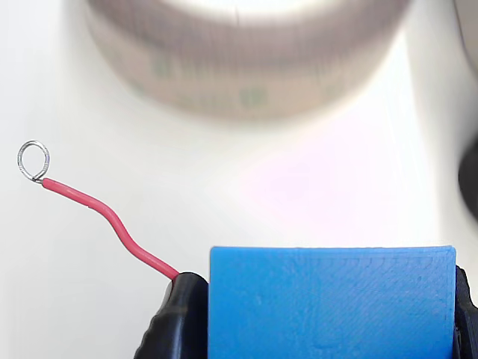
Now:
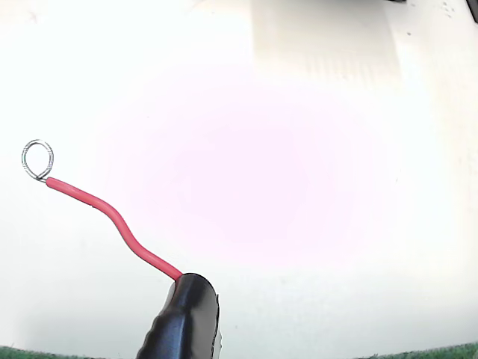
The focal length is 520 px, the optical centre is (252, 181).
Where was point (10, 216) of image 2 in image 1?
out of view
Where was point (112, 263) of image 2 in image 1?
out of view
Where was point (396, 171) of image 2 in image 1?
out of view
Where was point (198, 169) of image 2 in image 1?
out of view
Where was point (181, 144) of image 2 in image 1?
out of view
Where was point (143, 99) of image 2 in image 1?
out of view
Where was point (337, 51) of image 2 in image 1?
out of view
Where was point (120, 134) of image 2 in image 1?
out of view
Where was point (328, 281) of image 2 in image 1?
out of view
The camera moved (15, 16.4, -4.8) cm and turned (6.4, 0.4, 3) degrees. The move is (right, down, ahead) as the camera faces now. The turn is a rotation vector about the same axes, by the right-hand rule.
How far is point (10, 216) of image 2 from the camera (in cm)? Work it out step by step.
Same point in image 1: out of view, so can't triangulate
Estimated depth ≈ 23.8 cm
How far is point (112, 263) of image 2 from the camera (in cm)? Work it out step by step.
Same point in image 1: out of view, so can't triangulate
Estimated depth ≈ 23.4 cm
